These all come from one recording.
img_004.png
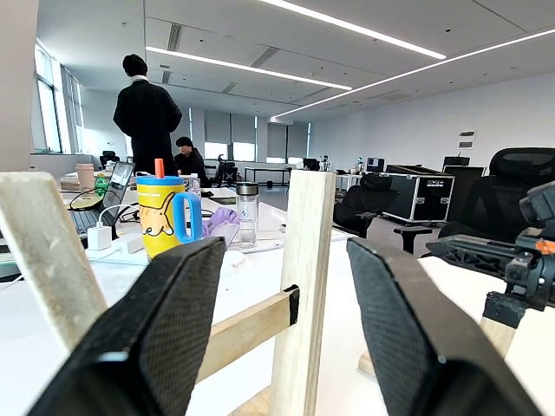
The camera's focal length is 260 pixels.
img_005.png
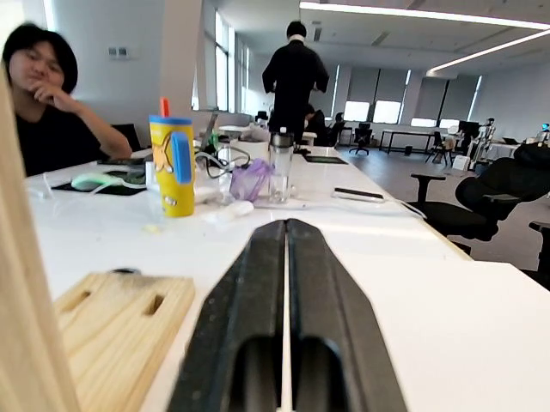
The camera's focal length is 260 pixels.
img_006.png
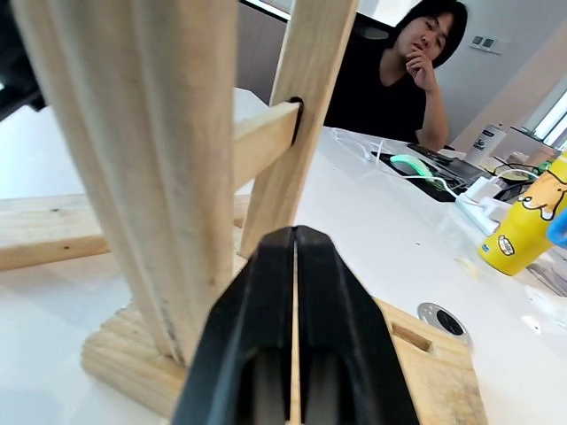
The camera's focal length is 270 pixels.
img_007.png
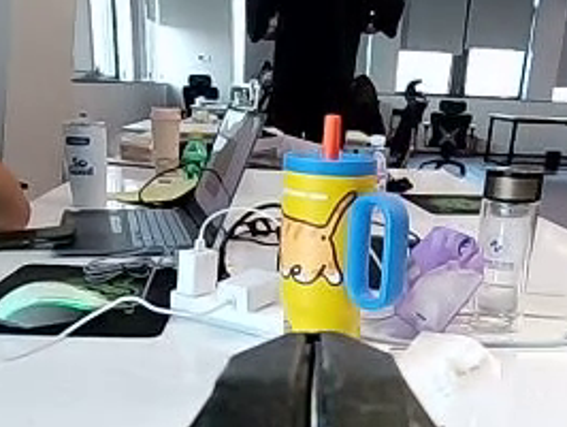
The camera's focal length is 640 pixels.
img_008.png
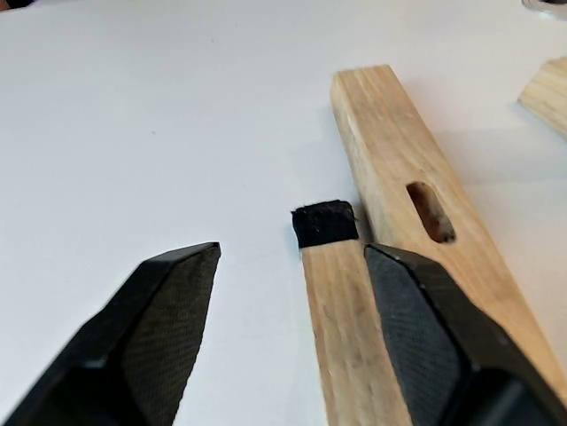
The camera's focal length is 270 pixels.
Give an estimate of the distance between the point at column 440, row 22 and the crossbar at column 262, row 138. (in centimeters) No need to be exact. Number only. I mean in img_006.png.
114
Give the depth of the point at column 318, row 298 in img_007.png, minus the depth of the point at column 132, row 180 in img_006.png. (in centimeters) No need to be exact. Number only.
50
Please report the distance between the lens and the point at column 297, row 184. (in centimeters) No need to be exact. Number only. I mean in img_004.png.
21
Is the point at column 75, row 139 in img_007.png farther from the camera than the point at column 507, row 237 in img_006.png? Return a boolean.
True
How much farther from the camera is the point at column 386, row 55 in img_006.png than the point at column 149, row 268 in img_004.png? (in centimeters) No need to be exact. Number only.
93
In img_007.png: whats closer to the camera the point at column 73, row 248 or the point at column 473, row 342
point at column 473, row 342
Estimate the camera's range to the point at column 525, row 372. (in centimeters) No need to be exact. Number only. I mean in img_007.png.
63
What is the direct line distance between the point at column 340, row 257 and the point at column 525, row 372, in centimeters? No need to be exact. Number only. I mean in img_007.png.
24
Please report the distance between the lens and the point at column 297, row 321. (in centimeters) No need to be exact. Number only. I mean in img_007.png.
59
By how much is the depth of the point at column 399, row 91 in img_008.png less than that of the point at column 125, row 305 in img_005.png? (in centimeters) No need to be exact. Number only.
12
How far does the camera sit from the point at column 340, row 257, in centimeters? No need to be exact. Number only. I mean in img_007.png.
56
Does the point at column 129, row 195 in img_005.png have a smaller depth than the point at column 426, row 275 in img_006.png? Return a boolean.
False
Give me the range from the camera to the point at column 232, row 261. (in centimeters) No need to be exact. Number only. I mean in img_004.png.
62
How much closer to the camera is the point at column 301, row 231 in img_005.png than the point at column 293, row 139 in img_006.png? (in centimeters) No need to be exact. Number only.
7
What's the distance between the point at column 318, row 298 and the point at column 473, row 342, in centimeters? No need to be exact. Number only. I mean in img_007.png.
19
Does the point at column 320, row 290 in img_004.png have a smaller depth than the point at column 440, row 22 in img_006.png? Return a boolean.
True
